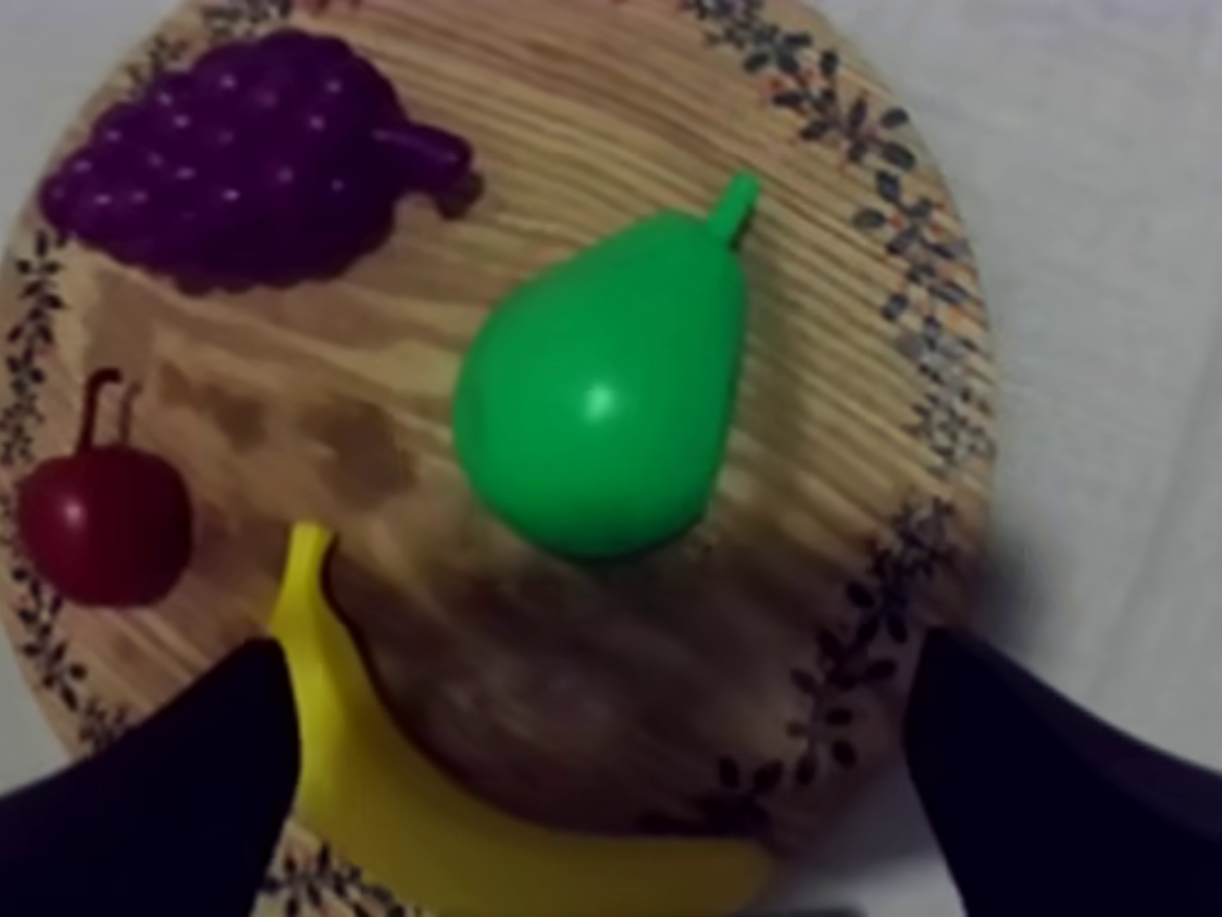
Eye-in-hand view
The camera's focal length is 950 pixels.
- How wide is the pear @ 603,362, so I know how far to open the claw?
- 0.060 m
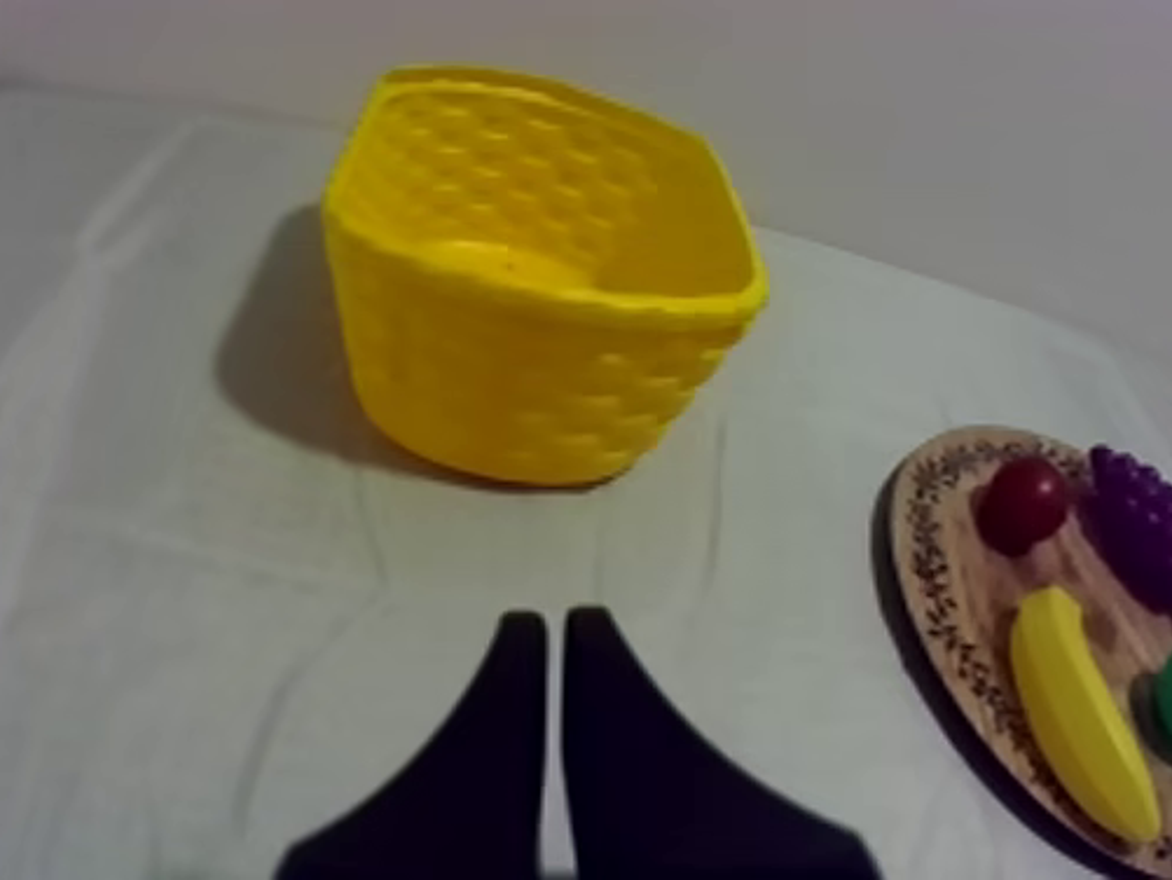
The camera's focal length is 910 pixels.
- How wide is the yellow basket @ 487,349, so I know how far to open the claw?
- 0.171 m
